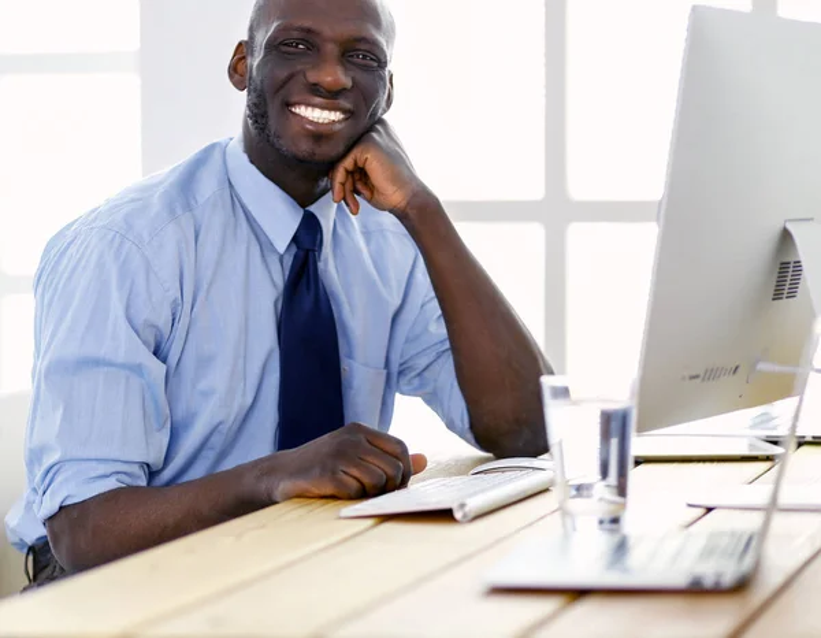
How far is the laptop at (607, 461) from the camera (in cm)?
252.3
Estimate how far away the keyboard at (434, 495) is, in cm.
291.0
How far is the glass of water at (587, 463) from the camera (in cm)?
265.6
